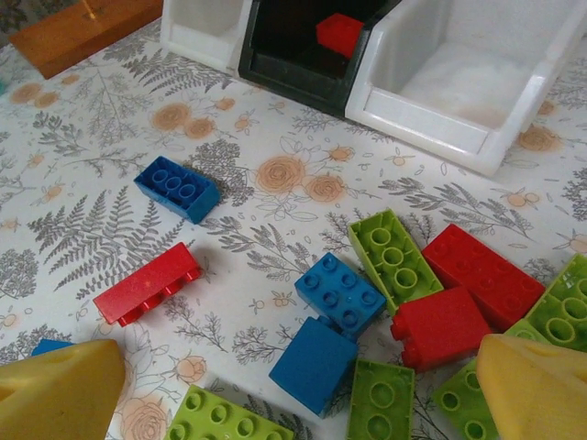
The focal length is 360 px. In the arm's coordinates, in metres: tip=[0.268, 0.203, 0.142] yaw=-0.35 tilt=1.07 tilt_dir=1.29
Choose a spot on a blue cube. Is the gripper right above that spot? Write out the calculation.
Blue cube: at (315, 364)
Going straight down, the gripper lands at: (329, 414)
Offset right in the image ~ -0.005 m
Offset up in the image ~ 0.022 m
Image right, in the arm's axes = (cos(yaw), sin(yaw)) = (cos(-0.35), sin(-0.35)) = (0.939, -0.343)
Image up, in the arm's axes = (-sin(yaw), cos(yaw)) = (0.343, 0.939)
Move = offset right * image right + offset up * image up = -0.005 * (0.939, -0.343) + 0.022 * (0.343, 0.939) = (0.003, 0.022) m
Goal = tip + move = (0.268, 0.203) + (0.003, 0.022) = (0.271, 0.225) m
Length of the move = sqrt(0.003**2 + 0.022**2) = 0.022 m
Lined up (within 0.02 m)? 0.022 >= 0.02, so no
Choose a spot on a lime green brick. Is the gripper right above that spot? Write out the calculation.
Lime green brick: at (394, 258)
Going straight down, the gripper lands at: (329, 414)
Offset right in the image ~ 0.048 m
Offset up in the image ~ 0.087 m
Image right, in the arm's axes = (cos(yaw), sin(yaw)) = (cos(-0.35), sin(-0.35)) = (0.939, -0.343)
Image up, in the arm's axes = (-sin(yaw), cos(yaw)) = (0.343, 0.939)
Move = offset right * image right + offset up * image up = 0.048 * (0.939, -0.343) + 0.087 * (0.343, 0.939) = (0.075, 0.065) m
Goal = tip + move = (0.268, 0.203) + (0.075, 0.065) = (0.343, 0.268) m
Length of the move = sqrt(0.075**2 + 0.065**2) = 0.099 m
Lined up (within 0.02 m)? 0.099 >= 0.02, so no
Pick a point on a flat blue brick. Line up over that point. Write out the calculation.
Flat blue brick: at (339, 291)
Going straight down, the gripper lands at: (329, 414)
Offset right in the image ~ 0.011 m
Offset up in the image ~ 0.066 m
Image right, in the arm's axes = (cos(yaw), sin(yaw)) = (cos(-0.35), sin(-0.35)) = (0.939, -0.343)
Image up, in the arm's axes = (-sin(yaw), cos(yaw)) = (0.343, 0.939)
Move = offset right * image right + offset up * image up = 0.011 * (0.939, -0.343) + 0.066 * (0.343, 0.939) = (0.033, 0.058) m
Goal = tip + move = (0.268, 0.203) + (0.033, 0.058) = (0.301, 0.261) m
Length of the move = sqrt(0.033**2 + 0.058**2) = 0.067 m
Lined up before the move (within 0.02 m)? 0.067 >= 0.02, so no
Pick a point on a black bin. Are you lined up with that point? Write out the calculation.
Black bin: at (303, 78)
Going straight down, the gripper lands at: (329, 414)
Offset right in the image ~ -0.003 m
Offset up in the image ~ 0.252 m
Image right, in the arm's axes = (cos(yaw), sin(yaw)) = (cos(-0.35), sin(-0.35)) = (0.939, -0.343)
Image up, in the arm's axes = (-sin(yaw), cos(yaw)) = (0.343, 0.939)
Move = offset right * image right + offset up * image up = -0.003 * (0.939, -0.343) + 0.252 * (0.343, 0.939) = (0.084, 0.238) m
Goal = tip + move = (0.268, 0.203) + (0.084, 0.238) = (0.352, 0.441) m
Length of the move = sqrt(0.084**2 + 0.238**2) = 0.252 m
Lined up (within 0.02 m)? 0.252 >= 0.02, so no
